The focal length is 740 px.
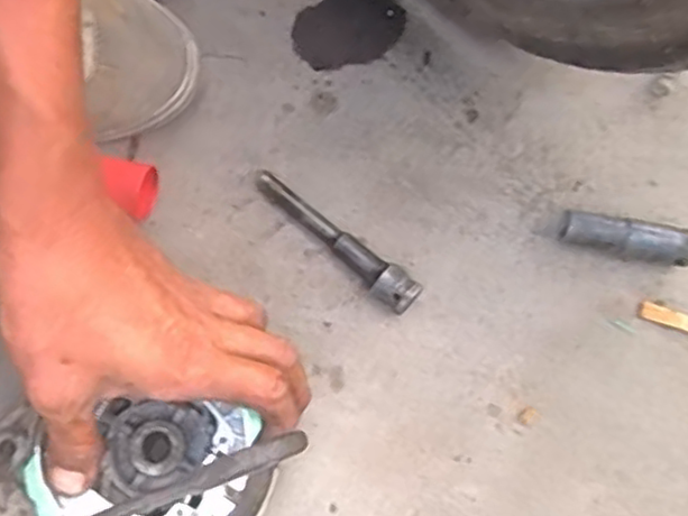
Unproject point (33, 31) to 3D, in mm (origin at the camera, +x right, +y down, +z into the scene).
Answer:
(-112, -81, 262)

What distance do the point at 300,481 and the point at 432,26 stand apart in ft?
1.038

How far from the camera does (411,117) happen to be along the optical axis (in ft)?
1.612

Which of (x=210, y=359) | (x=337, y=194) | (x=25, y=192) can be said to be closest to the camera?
(x=25, y=192)

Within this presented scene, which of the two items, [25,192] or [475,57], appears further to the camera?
[475,57]

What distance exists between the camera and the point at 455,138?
0.487m

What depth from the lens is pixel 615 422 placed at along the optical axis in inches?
17.28

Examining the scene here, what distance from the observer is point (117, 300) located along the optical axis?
0.306 metres

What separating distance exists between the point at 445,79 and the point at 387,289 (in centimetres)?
15.9

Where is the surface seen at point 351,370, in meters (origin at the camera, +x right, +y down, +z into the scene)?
(0.005, 0.066, 0.437)

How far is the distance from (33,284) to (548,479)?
0.299m

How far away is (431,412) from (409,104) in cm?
20.2

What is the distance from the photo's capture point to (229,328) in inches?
14.03

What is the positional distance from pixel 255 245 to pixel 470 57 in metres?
0.198

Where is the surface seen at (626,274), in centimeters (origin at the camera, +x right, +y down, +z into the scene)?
(17.5, 1.0, 46.6)

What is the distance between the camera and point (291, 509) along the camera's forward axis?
0.412 metres

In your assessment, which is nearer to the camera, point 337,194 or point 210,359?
point 210,359

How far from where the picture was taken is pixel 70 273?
0.293m

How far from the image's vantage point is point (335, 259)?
0.457 m

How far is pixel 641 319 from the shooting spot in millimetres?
460

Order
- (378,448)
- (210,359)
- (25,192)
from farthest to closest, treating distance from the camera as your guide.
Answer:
1. (378,448)
2. (210,359)
3. (25,192)

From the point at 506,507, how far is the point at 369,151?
0.230 m
